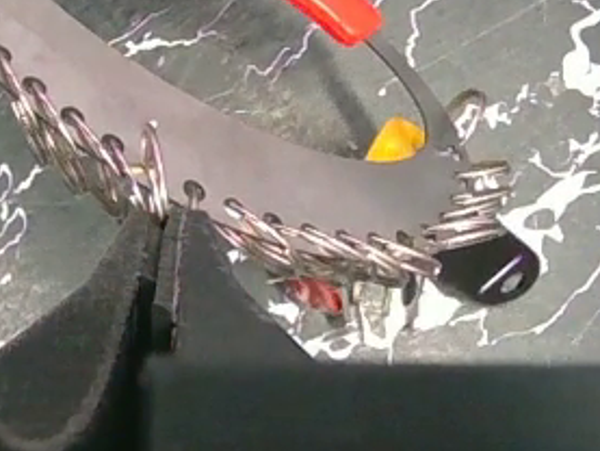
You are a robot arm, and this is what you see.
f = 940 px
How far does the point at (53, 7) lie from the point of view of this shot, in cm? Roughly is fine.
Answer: Approximately 16 centimeters.
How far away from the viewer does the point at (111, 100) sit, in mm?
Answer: Approximately 156 millimeters.
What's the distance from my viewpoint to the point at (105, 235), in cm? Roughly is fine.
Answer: Approximately 26 centimeters.
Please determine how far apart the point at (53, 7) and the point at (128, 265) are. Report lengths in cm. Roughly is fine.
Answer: Approximately 6 centimeters.
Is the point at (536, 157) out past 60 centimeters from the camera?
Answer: Nope.
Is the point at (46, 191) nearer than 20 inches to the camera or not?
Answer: Yep.
